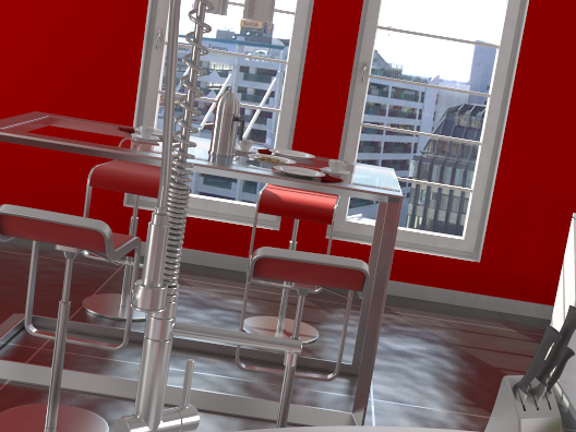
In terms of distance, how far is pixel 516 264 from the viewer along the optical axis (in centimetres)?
613

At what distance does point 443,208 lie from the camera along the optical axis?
20.4 feet

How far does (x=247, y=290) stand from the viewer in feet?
11.8

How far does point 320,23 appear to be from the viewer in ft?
19.5

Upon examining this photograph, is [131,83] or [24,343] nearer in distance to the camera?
[24,343]

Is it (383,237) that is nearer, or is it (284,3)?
(383,237)

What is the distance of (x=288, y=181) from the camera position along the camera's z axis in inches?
149

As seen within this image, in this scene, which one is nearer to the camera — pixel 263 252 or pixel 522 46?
pixel 263 252

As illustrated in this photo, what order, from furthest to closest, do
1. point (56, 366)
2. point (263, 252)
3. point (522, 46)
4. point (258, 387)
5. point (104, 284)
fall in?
point (522, 46) > point (104, 284) > point (258, 387) > point (56, 366) > point (263, 252)

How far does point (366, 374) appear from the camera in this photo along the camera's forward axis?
12.9 ft

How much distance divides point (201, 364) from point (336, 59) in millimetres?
2326

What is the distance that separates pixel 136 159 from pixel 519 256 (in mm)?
3118

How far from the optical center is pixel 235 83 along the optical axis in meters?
6.15

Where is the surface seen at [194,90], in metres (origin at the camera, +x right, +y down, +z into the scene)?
(-0.12, -0.17, 1.31)

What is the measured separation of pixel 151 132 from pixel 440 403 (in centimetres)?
179

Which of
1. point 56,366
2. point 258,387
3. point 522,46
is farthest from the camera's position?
point 522,46

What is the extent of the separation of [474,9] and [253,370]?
3.24 metres

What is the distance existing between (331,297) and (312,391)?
1.62 m

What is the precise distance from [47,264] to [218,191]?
118 centimetres

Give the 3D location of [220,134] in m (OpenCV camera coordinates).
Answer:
(-0.28, -0.34, 4.08)

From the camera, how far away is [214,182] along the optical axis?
247 inches

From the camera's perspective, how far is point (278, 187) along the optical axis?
16.8 ft

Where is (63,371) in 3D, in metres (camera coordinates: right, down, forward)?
(-0.92, 0.64, 4.06)
